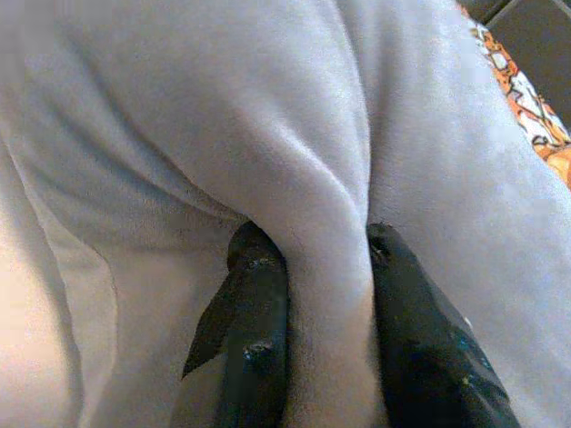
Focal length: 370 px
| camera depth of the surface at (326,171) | 0.07 meters |
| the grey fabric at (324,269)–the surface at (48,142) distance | 0.08 meters |
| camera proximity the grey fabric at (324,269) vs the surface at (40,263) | the grey fabric at (324,269) |
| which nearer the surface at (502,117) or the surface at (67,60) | the surface at (67,60) |
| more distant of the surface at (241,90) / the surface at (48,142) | the surface at (48,142) |
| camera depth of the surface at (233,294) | 0.07 meters |
